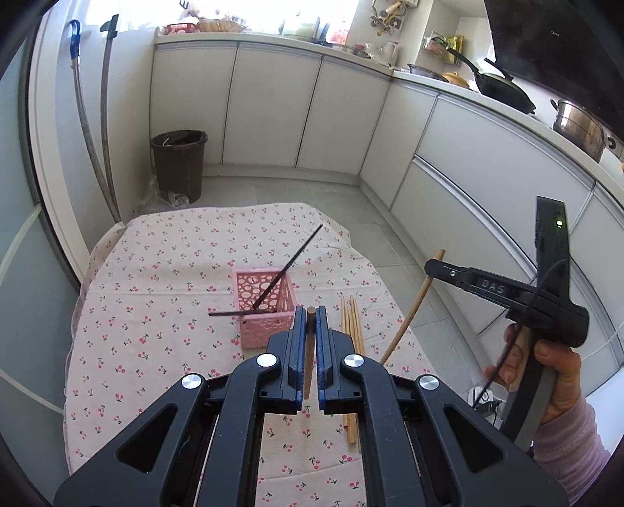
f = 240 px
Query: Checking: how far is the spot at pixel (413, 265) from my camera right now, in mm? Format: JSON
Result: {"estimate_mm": 1011}
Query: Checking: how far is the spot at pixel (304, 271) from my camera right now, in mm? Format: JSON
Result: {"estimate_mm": 464}
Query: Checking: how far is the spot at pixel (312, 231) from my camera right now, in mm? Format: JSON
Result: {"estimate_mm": 565}
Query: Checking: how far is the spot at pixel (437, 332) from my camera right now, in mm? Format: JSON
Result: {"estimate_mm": 757}
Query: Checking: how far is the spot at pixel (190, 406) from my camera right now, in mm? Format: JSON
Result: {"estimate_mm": 51}
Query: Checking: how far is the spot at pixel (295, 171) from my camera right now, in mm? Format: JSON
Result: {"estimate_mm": 1294}
